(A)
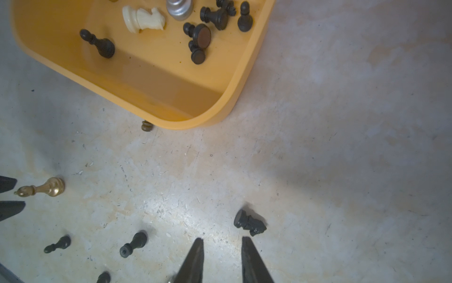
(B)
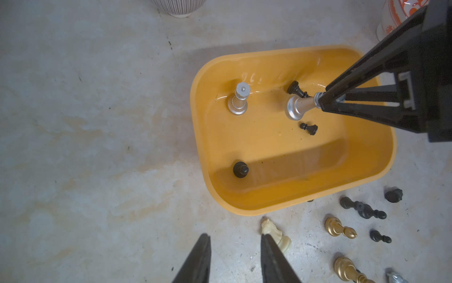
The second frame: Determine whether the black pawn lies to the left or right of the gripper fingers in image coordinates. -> right
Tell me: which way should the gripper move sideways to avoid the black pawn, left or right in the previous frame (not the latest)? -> right
